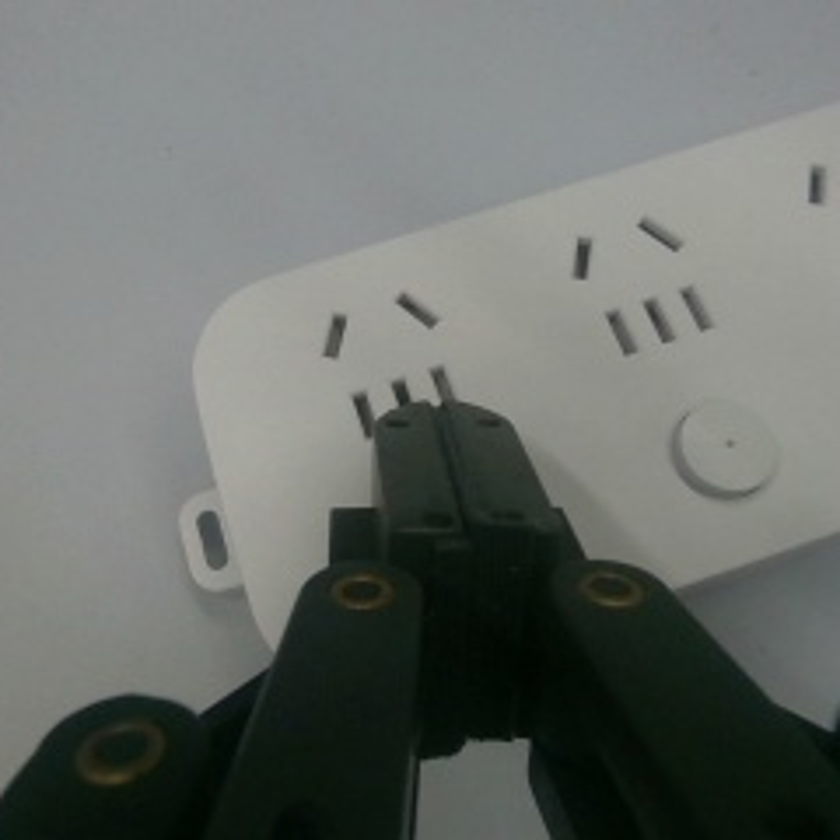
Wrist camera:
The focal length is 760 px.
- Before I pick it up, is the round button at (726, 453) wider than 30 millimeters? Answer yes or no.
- No
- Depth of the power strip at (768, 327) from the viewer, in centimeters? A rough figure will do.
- Roughly 12 centimeters
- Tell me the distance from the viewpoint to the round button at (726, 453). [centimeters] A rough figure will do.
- Roughly 11 centimeters
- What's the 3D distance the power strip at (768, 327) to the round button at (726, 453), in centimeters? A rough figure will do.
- Roughly 2 centimeters
